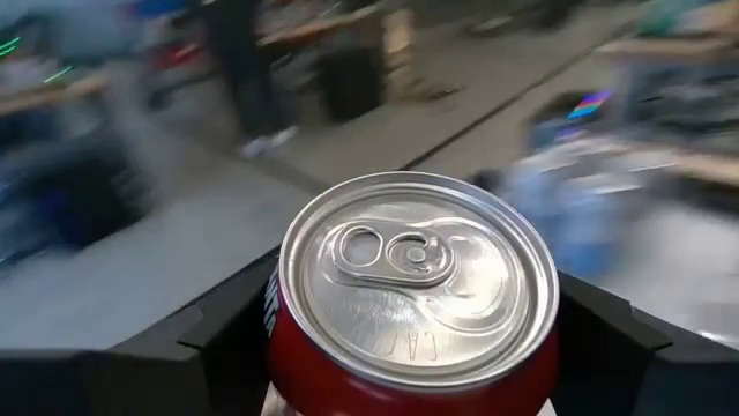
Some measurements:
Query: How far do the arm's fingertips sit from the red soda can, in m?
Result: ~0.036 m
